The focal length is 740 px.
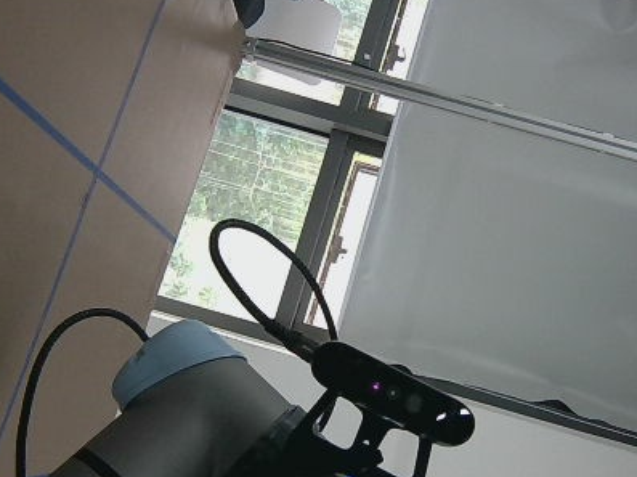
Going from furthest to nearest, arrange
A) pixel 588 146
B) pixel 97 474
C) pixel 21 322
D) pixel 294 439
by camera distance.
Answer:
1. pixel 588 146
2. pixel 21 322
3. pixel 97 474
4. pixel 294 439

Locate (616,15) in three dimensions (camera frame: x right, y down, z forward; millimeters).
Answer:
(1136, -852, 2779)

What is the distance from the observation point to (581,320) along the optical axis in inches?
100.04

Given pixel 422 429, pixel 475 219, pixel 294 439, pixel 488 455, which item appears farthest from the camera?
pixel 475 219

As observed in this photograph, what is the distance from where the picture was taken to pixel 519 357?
2.523 metres

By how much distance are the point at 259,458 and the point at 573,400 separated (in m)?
2.301

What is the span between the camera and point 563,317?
2544 millimetres

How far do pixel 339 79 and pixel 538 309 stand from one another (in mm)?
1488

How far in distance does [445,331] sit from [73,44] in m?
1.945

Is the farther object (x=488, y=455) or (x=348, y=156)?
(x=348, y=156)

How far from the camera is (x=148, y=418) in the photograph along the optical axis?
0.456 m

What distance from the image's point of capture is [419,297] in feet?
8.461

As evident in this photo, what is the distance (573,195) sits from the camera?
2.619 metres

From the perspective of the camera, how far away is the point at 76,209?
0.930 meters

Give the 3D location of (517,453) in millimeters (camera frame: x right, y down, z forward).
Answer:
(659, 714, 2404)

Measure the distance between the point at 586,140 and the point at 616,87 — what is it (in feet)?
5.281

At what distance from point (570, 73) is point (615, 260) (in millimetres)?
734

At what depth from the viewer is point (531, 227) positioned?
2.601 m

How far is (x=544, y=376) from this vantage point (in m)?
2.509

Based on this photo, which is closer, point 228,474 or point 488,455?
point 228,474

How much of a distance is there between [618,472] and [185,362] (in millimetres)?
2307

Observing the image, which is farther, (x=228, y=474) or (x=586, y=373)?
(x=586, y=373)

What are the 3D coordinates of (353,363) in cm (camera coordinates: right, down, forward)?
(1.8, 6.4, 37.6)
